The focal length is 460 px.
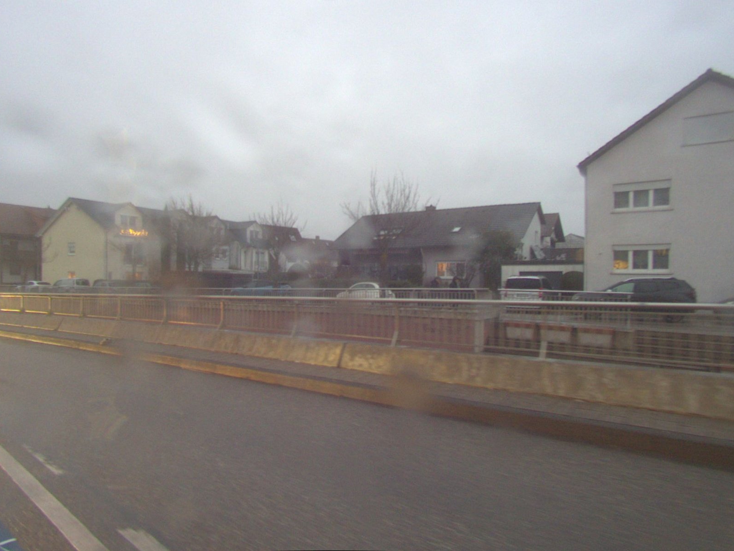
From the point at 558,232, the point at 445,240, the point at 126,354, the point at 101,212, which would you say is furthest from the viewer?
the point at 558,232

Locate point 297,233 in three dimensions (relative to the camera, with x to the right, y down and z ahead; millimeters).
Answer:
(-3383, -1990, 21789)

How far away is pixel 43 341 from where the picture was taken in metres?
11.0

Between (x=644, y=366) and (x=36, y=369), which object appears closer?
(x=36, y=369)

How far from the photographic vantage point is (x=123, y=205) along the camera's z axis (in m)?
44.4

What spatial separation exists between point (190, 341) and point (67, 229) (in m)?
44.3

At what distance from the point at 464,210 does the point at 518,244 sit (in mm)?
10892

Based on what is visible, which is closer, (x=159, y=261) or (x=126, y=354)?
(x=126, y=354)

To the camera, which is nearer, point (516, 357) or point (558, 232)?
point (516, 357)

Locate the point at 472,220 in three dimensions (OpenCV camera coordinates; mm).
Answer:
(8897, -4502, 39544)

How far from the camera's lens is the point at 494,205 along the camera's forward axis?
40888 mm

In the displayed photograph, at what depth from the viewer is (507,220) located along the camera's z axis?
1480 inches

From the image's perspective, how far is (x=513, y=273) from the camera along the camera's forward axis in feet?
95.6

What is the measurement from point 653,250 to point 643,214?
1.65 metres

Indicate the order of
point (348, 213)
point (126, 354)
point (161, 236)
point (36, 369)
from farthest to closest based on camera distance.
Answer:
1. point (161, 236)
2. point (348, 213)
3. point (126, 354)
4. point (36, 369)

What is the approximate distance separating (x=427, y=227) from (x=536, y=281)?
12.8 m

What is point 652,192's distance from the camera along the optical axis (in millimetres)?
21586

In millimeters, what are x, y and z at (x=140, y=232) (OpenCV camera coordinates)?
(-23193, -4307, 45145)

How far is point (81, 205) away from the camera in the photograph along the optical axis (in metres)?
43.3

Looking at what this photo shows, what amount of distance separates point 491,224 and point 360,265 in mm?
12484

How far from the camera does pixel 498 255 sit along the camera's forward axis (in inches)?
1284

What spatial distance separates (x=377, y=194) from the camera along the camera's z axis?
20.0 m

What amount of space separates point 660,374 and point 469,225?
2759 cm
